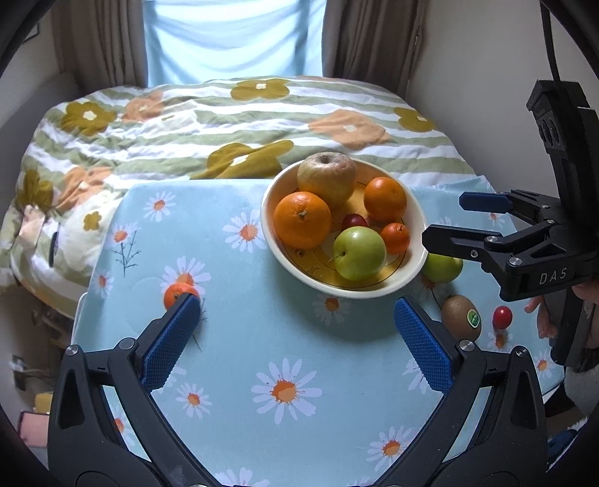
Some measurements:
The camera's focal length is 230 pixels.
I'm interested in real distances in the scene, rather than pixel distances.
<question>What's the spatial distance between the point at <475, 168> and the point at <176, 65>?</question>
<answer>1739 mm</answer>
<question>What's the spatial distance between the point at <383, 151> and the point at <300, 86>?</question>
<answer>521 mm</answer>
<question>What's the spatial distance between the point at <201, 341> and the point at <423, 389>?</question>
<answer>235 mm</answer>
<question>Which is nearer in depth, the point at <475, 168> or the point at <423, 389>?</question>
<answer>the point at <423, 389></answer>
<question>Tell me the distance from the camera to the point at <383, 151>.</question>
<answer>685 mm</answer>
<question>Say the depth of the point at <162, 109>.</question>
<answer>787 mm</answer>
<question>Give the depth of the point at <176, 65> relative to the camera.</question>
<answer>1018 mm</answer>
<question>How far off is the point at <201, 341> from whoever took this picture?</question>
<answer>193 mm</answer>
